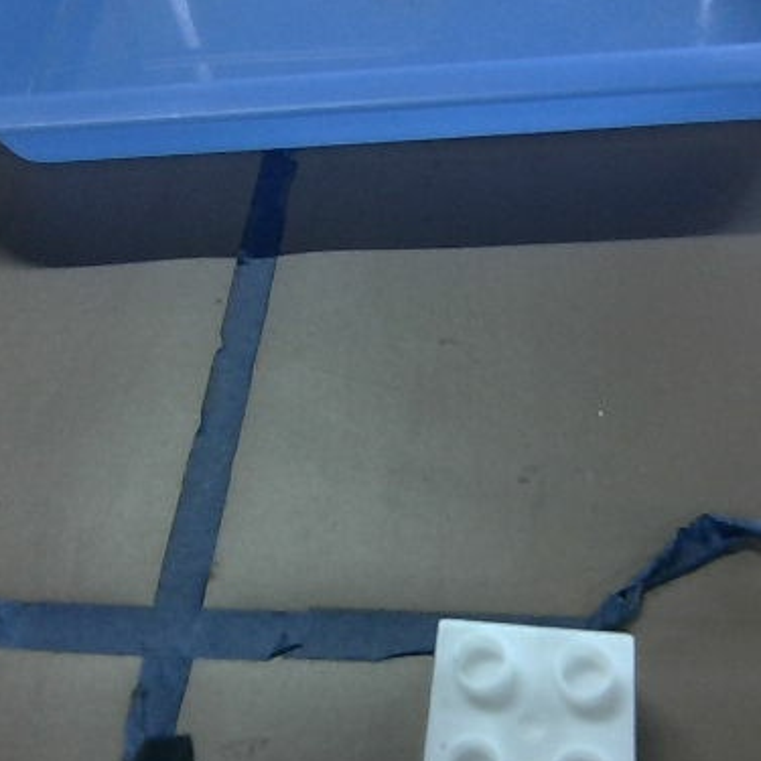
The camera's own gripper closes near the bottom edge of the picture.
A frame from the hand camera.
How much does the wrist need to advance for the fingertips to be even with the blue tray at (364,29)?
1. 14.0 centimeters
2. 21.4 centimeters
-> 1
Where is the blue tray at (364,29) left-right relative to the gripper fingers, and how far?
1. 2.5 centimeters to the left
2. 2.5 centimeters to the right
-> 1
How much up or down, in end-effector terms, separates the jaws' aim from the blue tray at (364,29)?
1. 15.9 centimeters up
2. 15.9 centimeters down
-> 1
